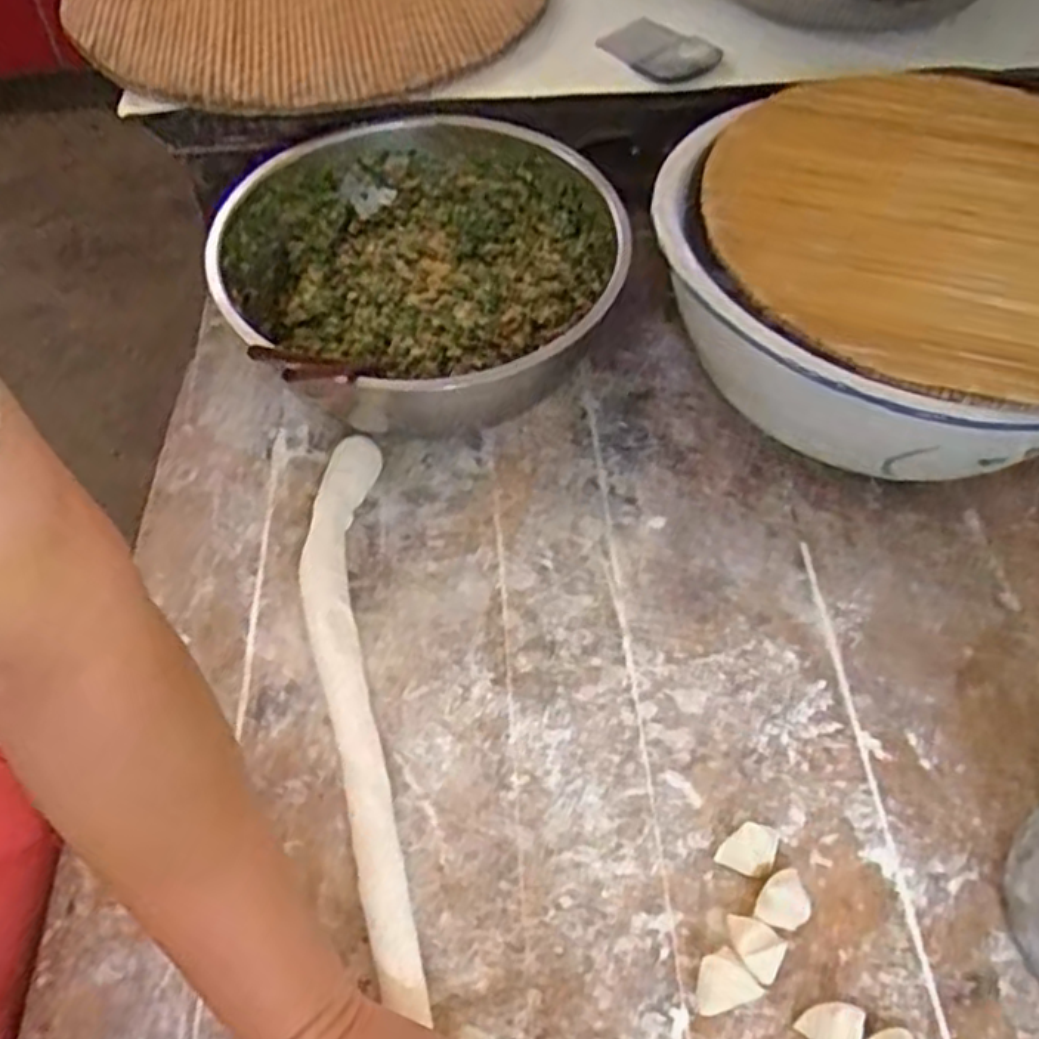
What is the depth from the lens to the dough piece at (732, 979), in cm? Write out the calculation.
Edges: (695, 1012), (761, 986)
Real span parallel to the image plane ≈ 3.7 cm
Apparent span = sqrt((761 - 695)^2 + (1012 - 986)^2) = 71 px
Focal length ≈ 920 px
Distance = focal length * real span / apparent span = 920 * 3.7 / 71 = 47.9 cm
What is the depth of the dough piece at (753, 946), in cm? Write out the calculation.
Edges: (728, 916), (780, 969)
Real span parallel to the image plane ≈ 3.9 cm
Apparent span = sqrt((780 - 728)^2 + (969 - 916)^2) = 74 px
Distance = focal length * real span / apparent span = 920 * 3.9 / 74 = 48.5 cm
